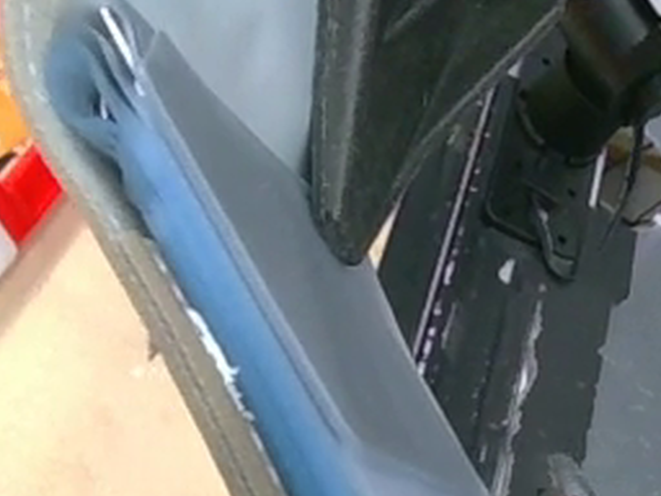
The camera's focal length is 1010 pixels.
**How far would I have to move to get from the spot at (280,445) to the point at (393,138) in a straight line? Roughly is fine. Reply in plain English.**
My estimate is 0.09 m.

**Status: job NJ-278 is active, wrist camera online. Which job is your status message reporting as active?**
Job NJ-278

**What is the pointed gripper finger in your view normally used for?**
It is used for gripping and picking up objects.

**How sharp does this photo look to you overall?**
Soft and somewhat blurry

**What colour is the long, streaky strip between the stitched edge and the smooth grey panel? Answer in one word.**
Blue

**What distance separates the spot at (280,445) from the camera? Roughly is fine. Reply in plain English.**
0.09 m or so.

